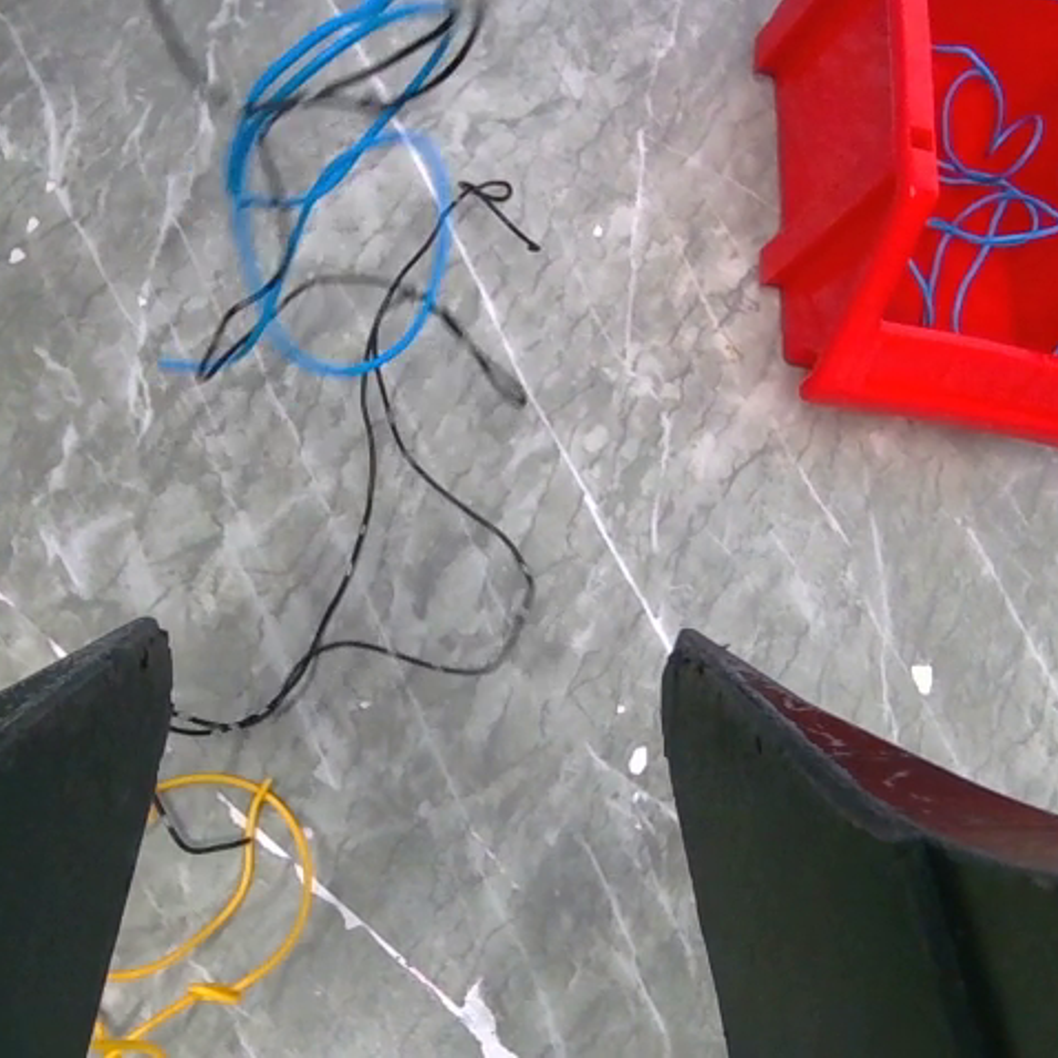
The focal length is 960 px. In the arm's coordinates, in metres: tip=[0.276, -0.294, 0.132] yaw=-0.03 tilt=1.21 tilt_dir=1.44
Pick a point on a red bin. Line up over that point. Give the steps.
Red bin: pixel (846, 45)
Spot straight below the gripper: (319, 726)
Offset right in the picture ≈ 0.150 m
Offset up in the picture ≈ 0.216 m
Picture right, in the arm's axes = (cos(yaw), sin(yaw)) = (cos(-0.03), sin(-0.03)) = (1.000, -0.030)
Picture up, in the arm's axes = (-sin(yaw), cos(yaw)) = (0.030, 1.000)
Move = offset right · picture right + offset up · picture up = 0.150 · (1.000, -0.030) + 0.216 · (0.030, 1.000) = (0.156, 0.211) m
Target = tip + move = (0.276, -0.294) + (0.156, 0.211) = (0.432, -0.083) m
Length of the move = √(0.156² + 0.211²) = 0.262 m
Lined up before moving (within 0.02 m)? 0.262 ≥ 0.02, so no
